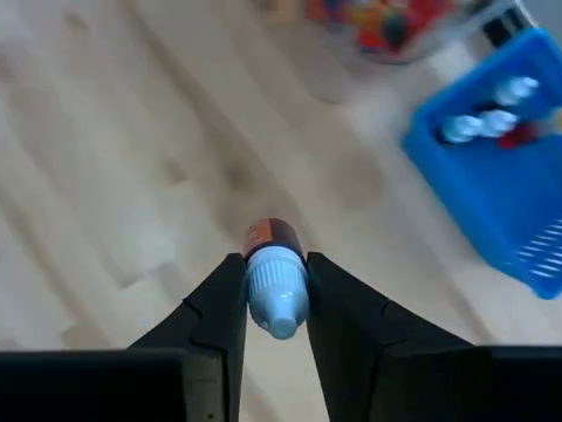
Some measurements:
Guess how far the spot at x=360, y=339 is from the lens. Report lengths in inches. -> 2.7 in
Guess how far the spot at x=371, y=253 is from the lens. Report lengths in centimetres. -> 31.1 cm
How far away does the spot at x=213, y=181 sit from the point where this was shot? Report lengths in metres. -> 0.297 m
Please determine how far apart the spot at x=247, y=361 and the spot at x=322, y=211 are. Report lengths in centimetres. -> 13.0 cm
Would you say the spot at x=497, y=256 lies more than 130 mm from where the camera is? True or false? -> true
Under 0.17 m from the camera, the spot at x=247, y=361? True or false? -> false
